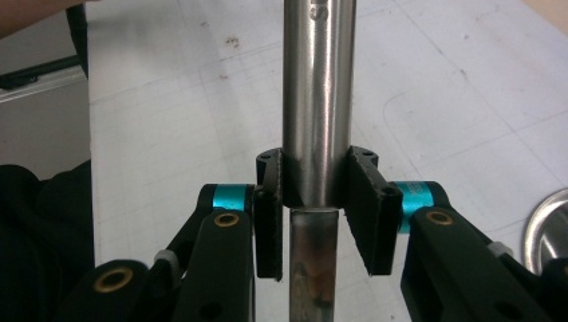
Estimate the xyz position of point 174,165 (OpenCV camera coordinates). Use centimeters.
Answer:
(-10.1, 0.5, 26.9)

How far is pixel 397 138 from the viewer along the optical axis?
265 mm

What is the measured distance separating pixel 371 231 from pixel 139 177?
24.4cm

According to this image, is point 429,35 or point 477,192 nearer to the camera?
point 477,192

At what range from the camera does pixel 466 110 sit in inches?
10.78

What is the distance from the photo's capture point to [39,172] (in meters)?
1.072

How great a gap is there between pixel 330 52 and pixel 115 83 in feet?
1.039

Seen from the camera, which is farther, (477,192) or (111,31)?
(111,31)

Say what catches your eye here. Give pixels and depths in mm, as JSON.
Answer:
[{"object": "round steel handle", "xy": [315, 101], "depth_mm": 91}]

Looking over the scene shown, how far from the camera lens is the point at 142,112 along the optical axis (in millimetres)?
303

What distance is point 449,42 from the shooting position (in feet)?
1.042

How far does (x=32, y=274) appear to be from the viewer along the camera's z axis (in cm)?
27.6

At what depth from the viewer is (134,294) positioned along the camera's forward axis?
0.163ft

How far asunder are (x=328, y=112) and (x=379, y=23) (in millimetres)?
305

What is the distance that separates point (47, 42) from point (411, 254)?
1792 millimetres

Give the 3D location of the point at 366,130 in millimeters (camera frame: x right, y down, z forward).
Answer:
(77, -28, 272)

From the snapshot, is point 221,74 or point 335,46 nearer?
point 335,46

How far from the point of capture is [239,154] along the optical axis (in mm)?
270
